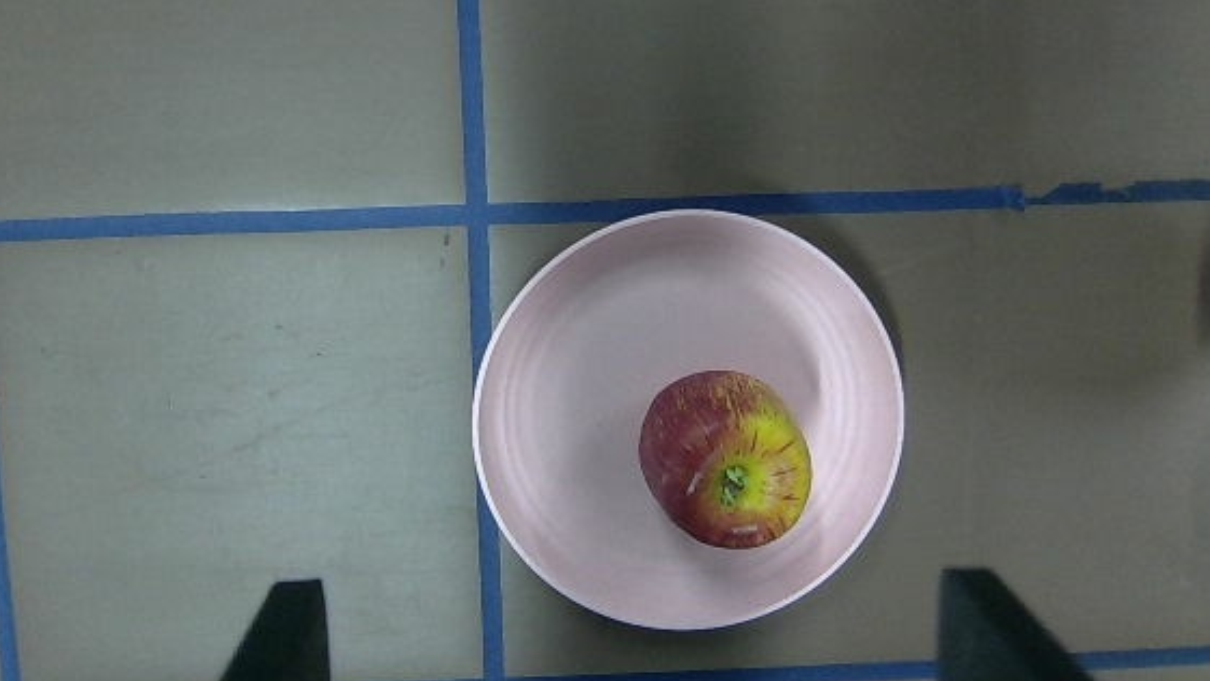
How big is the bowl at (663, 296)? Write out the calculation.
Real size ≈ 19.7 cm
Opposite edges: (473, 420), (902, 420)
Size in pixels = 902 - 473 = 429 px
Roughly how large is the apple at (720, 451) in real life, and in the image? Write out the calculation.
Real size ≈ 7.6 cm
Opposite edges: (683, 377), (765, 541)
Size in pixels = sqrt((765 - 683)^2 + (541 - 377)^2) = 183 px
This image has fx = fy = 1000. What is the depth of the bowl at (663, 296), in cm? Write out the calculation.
Depth = focal length * real size / size in pixels = 1000 * 19.7 / 429 = 45.9 cm
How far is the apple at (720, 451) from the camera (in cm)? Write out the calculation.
Depth = focal length * real size / size in pixels = 1000 * 7.6 / 183 = 41.5 cm
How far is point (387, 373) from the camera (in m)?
0.476
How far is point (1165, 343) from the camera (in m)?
0.483
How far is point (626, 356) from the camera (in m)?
0.471
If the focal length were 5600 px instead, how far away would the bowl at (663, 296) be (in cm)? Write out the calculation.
Depth = focal length * real size / size in pixels = 5600 * 19.7 / 429 = 257.2 cm
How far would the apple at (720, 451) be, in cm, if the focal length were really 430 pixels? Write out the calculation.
Depth = focal length * real size / size in pixels = 430 * 7.6 / 183 = 17.9 cm
